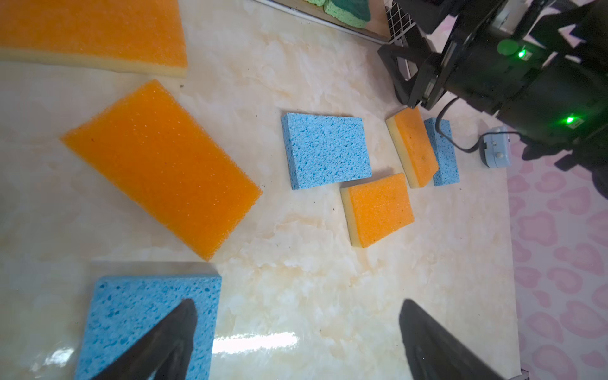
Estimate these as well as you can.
- Would the gripper be moving toward the orange sponge at (414, 148) if it traveled left? Return a boolean.
- false
- If the gripper picked up the blue sponge at (148, 316), would it bring it closer to the camera or farther from the camera to place it at the orange sponge at (414, 148)?
- farther
- Which horizontal side of the blue sponge at (148, 316) does the robot's hand occupy in the photo?
- right
- In the camera image, is the blue sponge at (148, 316) up or down from the orange sponge at (414, 148)?
- down
